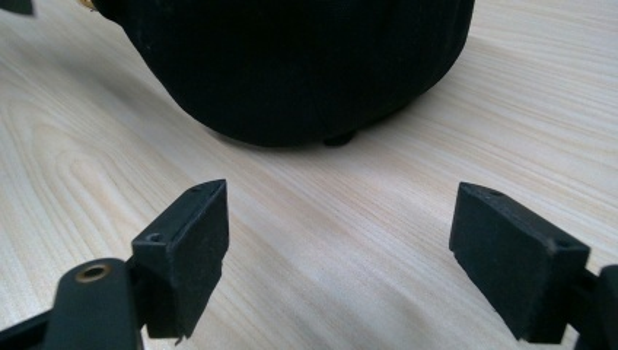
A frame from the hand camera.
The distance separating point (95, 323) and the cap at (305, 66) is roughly 11.1 centimetres.
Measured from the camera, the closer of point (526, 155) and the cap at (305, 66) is the cap at (305, 66).
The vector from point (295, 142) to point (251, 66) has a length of 4.7 centimetres.
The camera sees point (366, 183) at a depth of 15.5 centimetres.
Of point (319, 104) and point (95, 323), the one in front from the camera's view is point (95, 323).
